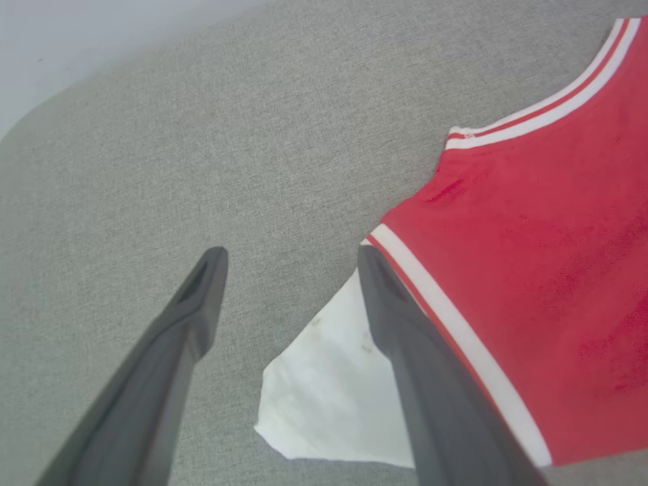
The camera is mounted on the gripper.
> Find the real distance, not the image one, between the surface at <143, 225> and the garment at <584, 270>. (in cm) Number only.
27.3
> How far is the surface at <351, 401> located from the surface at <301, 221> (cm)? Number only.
10.8
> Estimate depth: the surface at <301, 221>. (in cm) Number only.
21.0
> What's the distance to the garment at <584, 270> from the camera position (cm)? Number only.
17.4
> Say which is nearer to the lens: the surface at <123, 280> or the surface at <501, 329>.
surface at <501, 329>
